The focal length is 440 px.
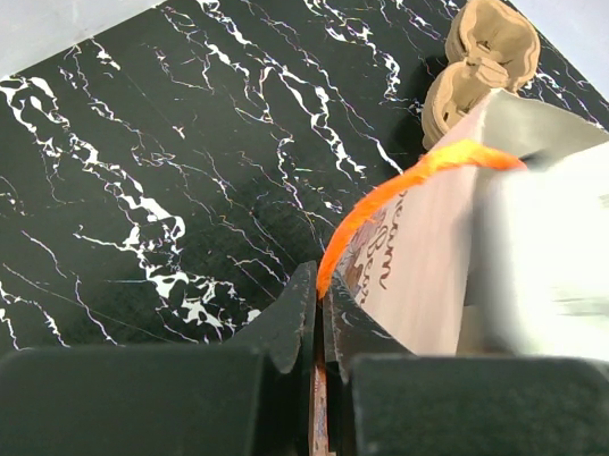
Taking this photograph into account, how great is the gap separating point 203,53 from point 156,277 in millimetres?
242

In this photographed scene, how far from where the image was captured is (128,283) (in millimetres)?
387

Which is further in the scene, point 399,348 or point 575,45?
point 575,45

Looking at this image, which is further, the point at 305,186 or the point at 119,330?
the point at 305,186

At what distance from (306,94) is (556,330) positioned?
0.447 metres

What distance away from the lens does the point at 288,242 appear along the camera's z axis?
432 millimetres

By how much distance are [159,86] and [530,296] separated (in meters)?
0.441

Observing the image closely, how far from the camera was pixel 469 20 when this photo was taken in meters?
0.486

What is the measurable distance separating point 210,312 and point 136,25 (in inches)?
12.06

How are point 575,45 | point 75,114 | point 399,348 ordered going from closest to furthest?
point 399,348 < point 75,114 < point 575,45

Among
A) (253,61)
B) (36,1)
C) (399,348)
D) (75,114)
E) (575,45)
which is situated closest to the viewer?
(399,348)

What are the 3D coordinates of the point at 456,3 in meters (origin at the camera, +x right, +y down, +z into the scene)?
(0.209, -0.309, 0.590)

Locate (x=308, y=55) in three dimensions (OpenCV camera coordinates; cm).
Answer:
(0.5, -19.9, 50.4)

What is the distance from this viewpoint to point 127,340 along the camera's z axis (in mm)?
374

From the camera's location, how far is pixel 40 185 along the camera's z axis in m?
0.393

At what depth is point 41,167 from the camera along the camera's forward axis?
1.306 feet

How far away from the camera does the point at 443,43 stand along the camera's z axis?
562 mm

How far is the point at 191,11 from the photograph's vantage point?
48.3 centimetres

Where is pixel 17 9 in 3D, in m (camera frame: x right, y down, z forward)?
(-0.233, -0.178, 0.367)

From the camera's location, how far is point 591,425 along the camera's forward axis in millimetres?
30

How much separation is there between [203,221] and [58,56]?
0.215 meters

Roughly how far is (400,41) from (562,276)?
1.749 feet

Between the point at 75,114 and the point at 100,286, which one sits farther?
the point at 75,114
